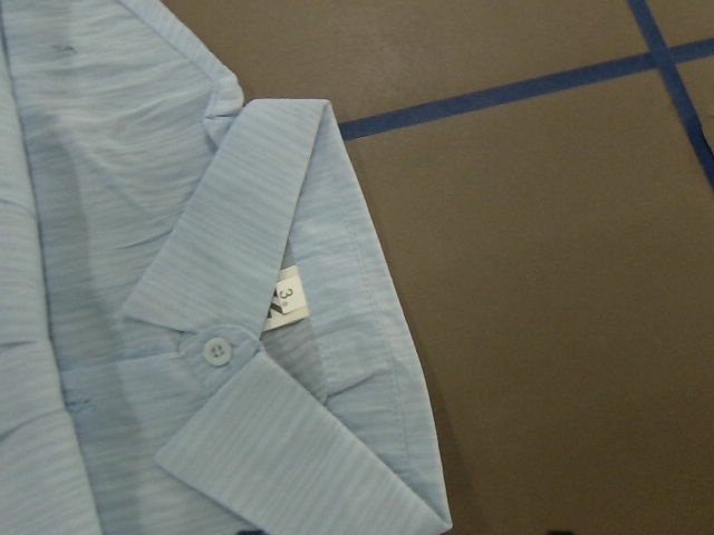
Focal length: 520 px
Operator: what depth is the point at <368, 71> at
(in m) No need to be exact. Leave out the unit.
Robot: 0.27
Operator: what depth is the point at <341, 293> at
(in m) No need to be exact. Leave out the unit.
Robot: 0.24
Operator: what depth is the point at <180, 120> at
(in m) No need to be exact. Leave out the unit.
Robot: 0.26
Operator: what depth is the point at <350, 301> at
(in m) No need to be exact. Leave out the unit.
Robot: 0.23
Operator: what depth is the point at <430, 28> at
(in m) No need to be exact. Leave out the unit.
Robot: 0.27
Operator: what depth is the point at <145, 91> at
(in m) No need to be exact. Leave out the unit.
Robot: 0.26
